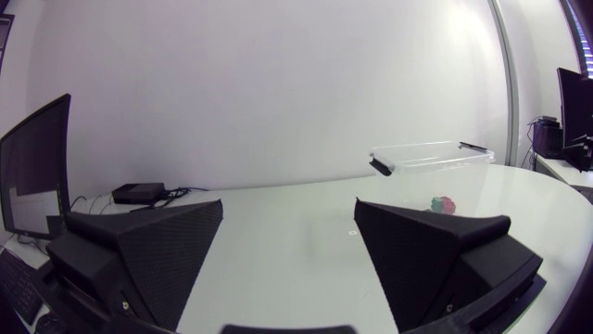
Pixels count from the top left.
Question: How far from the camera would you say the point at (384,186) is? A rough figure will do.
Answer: 69 centimeters

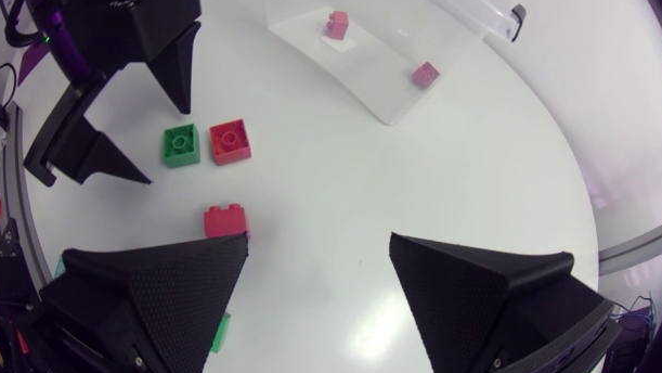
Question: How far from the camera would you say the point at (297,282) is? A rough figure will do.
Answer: 19 centimeters

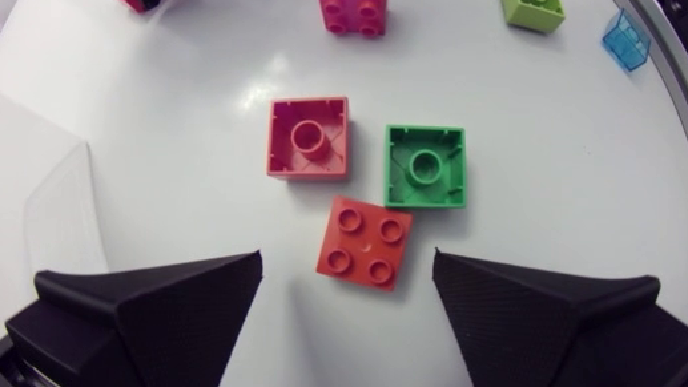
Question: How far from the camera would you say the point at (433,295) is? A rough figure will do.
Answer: 13 centimeters

